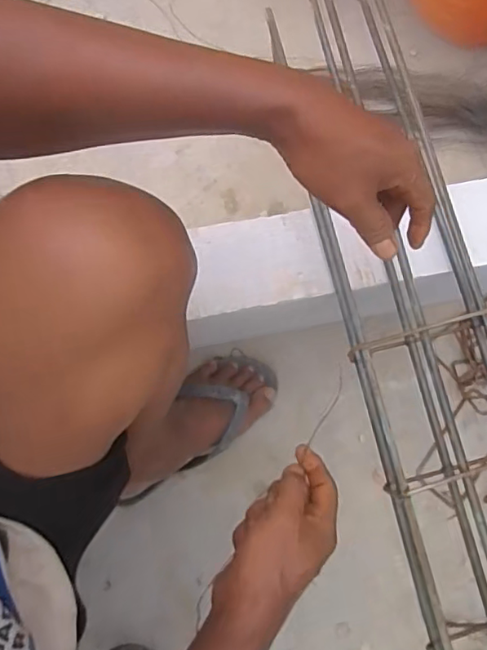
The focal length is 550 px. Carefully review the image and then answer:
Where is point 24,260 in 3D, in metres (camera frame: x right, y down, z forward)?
(-0.117, -0.038, 0.318)

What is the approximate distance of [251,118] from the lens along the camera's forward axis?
29.8 centimetres

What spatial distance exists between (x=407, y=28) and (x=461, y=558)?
32.67 inches

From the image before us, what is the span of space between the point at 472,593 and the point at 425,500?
13.0 cm

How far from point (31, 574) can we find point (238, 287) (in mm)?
312

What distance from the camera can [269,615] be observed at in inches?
15.71

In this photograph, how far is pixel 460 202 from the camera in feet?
1.962

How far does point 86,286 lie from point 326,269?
0.335 meters

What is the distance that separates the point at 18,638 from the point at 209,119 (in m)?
0.309

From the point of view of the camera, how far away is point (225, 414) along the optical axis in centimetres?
73.7

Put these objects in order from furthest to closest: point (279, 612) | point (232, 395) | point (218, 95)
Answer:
point (232, 395)
point (279, 612)
point (218, 95)

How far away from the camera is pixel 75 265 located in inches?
12.20

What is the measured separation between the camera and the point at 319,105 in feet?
0.978

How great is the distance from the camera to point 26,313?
12.86 inches

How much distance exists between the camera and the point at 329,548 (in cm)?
44.5

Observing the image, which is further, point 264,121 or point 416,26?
point 416,26

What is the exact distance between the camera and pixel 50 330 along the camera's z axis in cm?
32.9

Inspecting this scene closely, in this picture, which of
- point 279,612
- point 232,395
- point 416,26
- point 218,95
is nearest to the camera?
point 218,95

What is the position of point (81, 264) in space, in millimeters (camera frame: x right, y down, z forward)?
(-85, -35, 309)

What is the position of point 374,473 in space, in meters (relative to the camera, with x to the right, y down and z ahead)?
(0.185, 0.197, 0.764)

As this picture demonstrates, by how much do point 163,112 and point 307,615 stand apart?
26.54 inches

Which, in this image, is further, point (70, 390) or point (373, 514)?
point (373, 514)

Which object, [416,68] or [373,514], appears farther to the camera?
[416,68]
